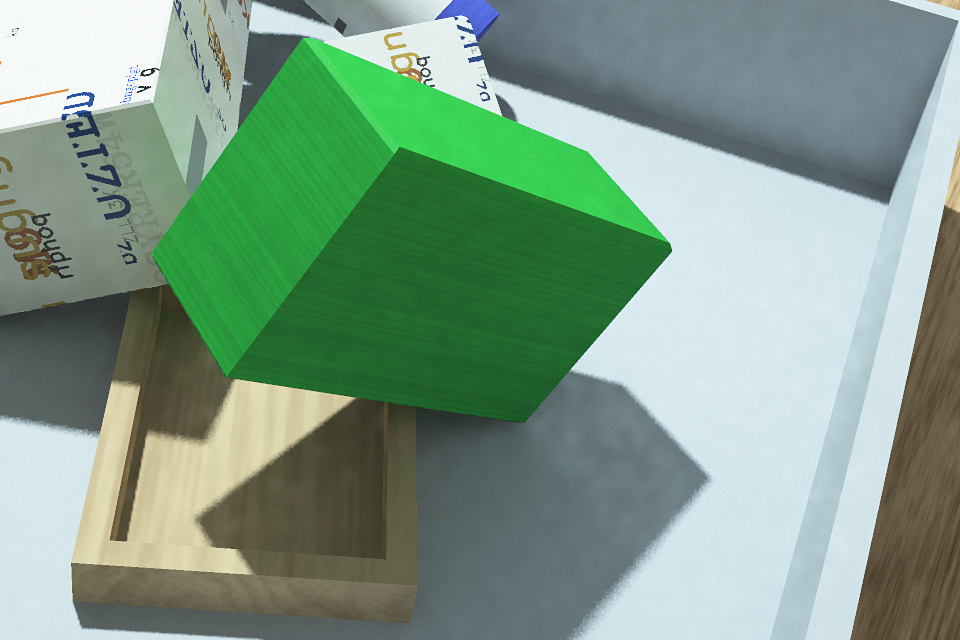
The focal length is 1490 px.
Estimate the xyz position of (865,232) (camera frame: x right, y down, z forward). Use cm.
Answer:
(14.0, -3.2, 54.3)

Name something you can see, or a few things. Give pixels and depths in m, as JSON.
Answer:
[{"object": "block", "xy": [402, 245], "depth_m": 0.348}]

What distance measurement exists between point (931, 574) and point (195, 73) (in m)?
0.255

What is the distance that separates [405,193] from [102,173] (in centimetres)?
10.6

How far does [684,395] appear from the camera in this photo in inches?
18.05

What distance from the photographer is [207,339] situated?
1.161ft

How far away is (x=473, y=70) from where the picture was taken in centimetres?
50.8

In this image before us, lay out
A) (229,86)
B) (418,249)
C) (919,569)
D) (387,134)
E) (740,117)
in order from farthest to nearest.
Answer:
(740,117)
(229,86)
(919,569)
(418,249)
(387,134)

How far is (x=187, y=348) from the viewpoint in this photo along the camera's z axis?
0.437 m

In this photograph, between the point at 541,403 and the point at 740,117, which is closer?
the point at 541,403

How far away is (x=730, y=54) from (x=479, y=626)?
0.894 feet

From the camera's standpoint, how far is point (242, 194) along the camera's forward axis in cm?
35.4

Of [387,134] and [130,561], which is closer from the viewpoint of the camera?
[387,134]

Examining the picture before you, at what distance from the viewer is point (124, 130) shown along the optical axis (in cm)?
39.1

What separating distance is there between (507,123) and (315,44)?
7.2 cm

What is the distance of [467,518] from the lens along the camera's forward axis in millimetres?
406

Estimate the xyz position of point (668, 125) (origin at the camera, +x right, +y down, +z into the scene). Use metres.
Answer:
(0.073, -0.076, 0.581)

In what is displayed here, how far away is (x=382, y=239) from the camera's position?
34.3cm
